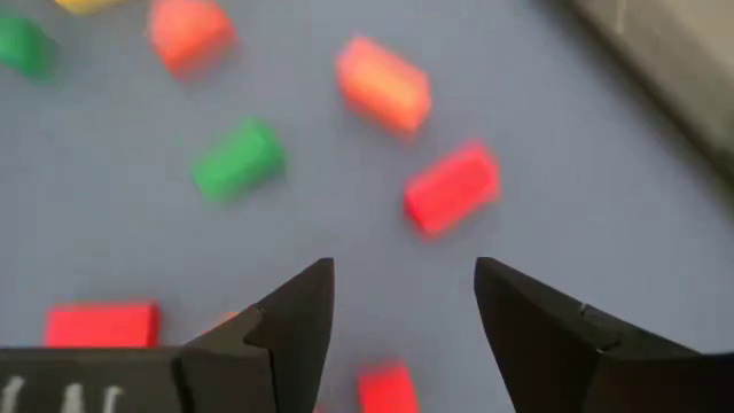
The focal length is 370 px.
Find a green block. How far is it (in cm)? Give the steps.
Position in the image: (246, 158)
Endpoints: (195, 183), (275, 138)
Span in the image = √((275 − 195)² + (183 − 138)²) = 92 px
Actual span ≈ 6.3 cm
Distance from the camera = focal length × actual span / span in the image = 370 × 6.3 / 92 = 25.3 cm
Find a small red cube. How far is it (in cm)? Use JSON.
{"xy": [108, 325], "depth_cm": 22.1}
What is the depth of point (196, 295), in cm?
24.0
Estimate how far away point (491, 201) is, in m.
0.262
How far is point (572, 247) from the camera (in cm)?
25.8
